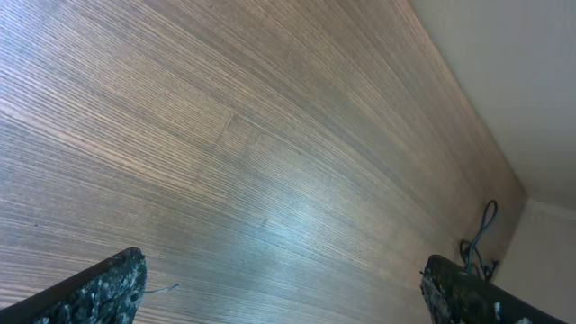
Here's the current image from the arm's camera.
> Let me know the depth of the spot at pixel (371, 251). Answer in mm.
493 mm
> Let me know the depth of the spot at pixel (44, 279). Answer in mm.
248 mm
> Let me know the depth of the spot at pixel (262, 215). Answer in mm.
359 mm
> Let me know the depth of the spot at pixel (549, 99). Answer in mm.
476 mm
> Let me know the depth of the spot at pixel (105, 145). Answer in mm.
254 mm
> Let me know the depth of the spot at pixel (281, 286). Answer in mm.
398 mm
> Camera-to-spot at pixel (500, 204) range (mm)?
765 mm
